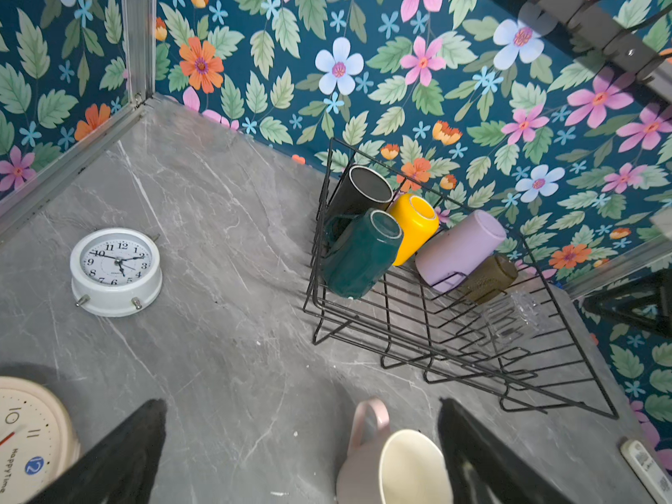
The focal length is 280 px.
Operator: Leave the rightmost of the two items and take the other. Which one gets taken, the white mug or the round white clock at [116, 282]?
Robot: the round white clock
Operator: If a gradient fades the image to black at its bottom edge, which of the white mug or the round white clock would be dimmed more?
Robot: the white mug
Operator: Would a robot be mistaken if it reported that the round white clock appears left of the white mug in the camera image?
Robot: no
